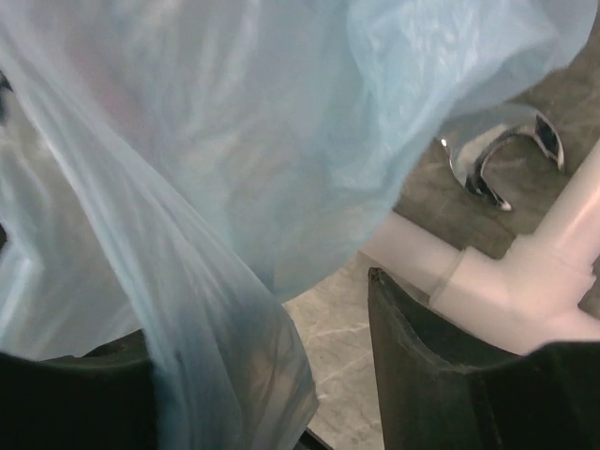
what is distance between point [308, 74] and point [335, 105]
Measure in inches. 0.6 inches.
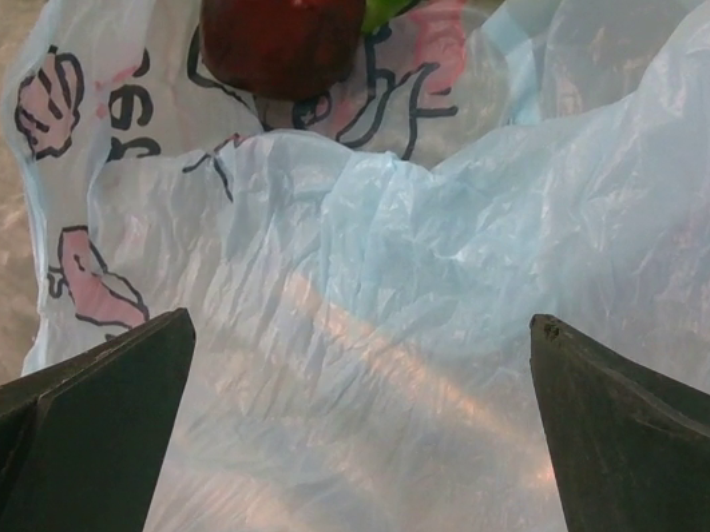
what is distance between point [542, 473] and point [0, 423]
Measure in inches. 6.8 inches.
